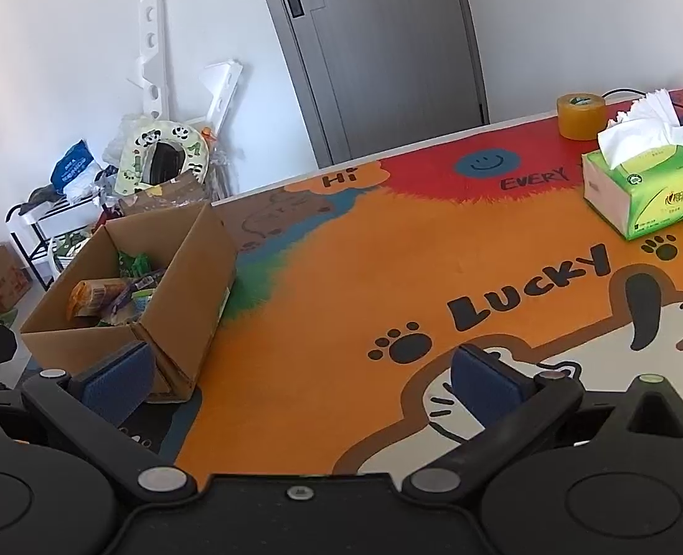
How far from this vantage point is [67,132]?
187.4 cm

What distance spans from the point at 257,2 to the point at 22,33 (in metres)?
1.142

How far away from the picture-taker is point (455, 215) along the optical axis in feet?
1.704

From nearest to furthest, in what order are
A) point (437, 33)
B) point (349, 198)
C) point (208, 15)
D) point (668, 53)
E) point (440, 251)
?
point (440, 251)
point (349, 198)
point (668, 53)
point (208, 15)
point (437, 33)

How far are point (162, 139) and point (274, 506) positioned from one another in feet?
6.001

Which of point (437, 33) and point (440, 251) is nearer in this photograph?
point (440, 251)

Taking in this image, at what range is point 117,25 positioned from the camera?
163.6 cm

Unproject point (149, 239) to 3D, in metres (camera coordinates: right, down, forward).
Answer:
(-0.222, -0.042, 0.508)

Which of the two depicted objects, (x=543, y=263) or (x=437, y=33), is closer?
(x=543, y=263)

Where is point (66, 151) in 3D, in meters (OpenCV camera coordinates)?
(-1.342, -0.600, 1.930)

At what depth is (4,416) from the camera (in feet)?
0.231

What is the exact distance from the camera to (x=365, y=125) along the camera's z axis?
2.050m

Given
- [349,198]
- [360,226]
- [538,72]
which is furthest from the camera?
[538,72]

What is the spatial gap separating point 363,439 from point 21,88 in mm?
2304

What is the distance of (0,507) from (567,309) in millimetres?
396

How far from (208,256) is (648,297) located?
414 mm

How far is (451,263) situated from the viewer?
1.496ft

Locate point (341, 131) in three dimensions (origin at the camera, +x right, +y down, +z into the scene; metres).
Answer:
(0.005, -0.662, 2.056)

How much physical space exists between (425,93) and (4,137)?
83.04 inches

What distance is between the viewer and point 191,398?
15.29 inches

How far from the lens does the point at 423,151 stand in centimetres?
68.6

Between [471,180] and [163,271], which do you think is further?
[471,180]

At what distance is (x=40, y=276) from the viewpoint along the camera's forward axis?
2.083 metres
